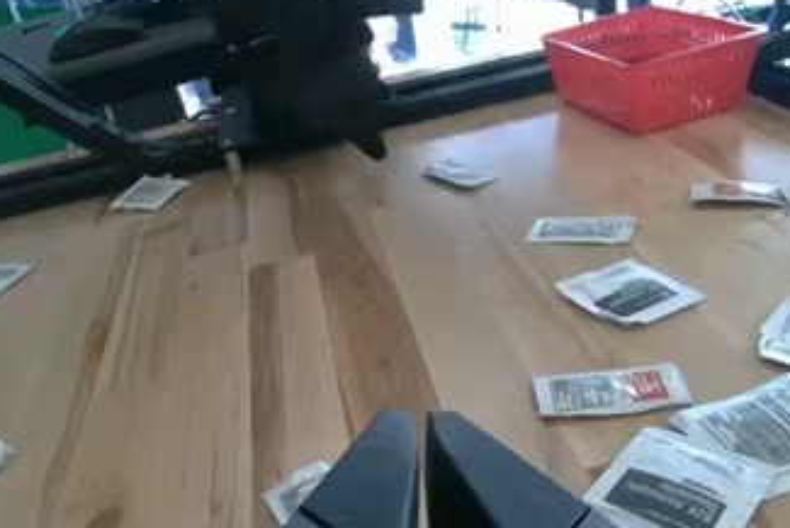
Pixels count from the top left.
What 3D move, in the hand's own frame, puts the fingertips on the dark label @ column 655, row 497? Roughly is fine. Write numbers in words.
Right: ten centimetres / down: eleven centimetres / forward: fifteen centimetres
